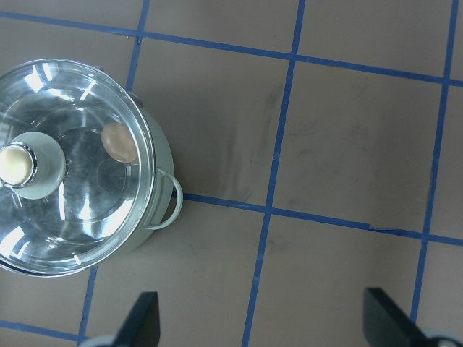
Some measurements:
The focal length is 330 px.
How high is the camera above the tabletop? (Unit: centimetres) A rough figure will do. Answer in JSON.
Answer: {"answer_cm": 51}
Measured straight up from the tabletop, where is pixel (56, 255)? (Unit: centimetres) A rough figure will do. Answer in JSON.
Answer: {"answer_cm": 11}
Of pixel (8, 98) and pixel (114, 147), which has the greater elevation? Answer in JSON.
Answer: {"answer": "pixel (8, 98)"}
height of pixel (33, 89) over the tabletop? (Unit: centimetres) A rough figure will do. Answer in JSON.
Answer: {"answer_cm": 12}
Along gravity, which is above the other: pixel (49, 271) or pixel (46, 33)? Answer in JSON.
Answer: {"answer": "pixel (49, 271)"}
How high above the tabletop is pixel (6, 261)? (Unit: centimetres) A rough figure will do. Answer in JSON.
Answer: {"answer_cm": 13}
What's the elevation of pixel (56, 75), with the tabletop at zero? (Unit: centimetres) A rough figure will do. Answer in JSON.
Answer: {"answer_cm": 13}
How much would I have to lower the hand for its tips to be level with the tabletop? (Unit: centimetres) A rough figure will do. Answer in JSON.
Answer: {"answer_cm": 35}
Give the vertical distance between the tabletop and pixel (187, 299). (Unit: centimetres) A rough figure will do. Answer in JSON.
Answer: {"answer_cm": 0}
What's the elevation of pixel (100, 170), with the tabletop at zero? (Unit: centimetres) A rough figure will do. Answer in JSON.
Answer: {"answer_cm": 8}
